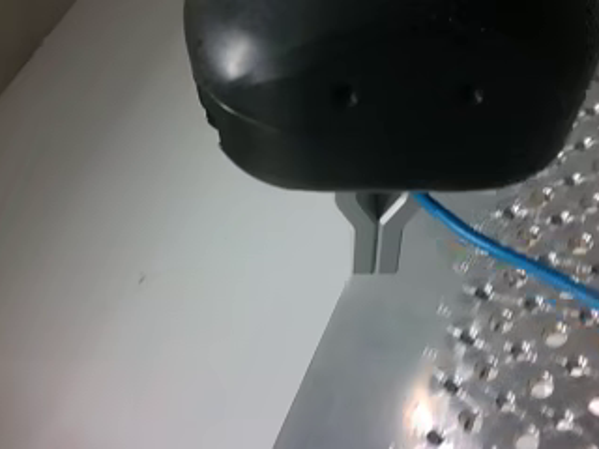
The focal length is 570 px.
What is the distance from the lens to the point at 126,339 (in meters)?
1.278

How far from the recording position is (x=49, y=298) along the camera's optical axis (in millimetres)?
1451

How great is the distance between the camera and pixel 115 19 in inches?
85.23

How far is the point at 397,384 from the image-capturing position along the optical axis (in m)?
0.225

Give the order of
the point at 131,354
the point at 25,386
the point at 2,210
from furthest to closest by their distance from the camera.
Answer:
the point at 2,210 → the point at 25,386 → the point at 131,354

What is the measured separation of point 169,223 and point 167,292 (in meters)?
0.197

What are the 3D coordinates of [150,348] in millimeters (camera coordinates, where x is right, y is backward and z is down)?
(-319, -1236, 268)

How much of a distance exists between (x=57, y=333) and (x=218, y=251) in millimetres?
442

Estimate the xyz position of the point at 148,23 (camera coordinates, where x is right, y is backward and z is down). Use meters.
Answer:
(-0.520, -2.034, -0.697)

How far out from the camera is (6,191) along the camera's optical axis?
180.9cm

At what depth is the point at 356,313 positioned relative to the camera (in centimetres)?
25.1

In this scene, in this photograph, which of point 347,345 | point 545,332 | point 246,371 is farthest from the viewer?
point 246,371

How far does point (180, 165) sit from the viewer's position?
60.08 inches

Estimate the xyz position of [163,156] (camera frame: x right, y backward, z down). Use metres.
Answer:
(-0.367, -1.575, -0.185)

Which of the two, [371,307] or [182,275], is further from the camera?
[182,275]

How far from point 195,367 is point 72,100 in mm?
1192

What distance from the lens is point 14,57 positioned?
2169 mm

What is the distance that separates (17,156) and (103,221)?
57.7 cm

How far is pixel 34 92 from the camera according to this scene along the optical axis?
210.1 centimetres

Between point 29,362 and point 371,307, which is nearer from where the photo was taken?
point 371,307

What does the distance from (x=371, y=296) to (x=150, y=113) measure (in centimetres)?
158.1

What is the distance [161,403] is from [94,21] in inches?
64.23

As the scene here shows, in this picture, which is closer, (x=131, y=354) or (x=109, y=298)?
(x=131, y=354)
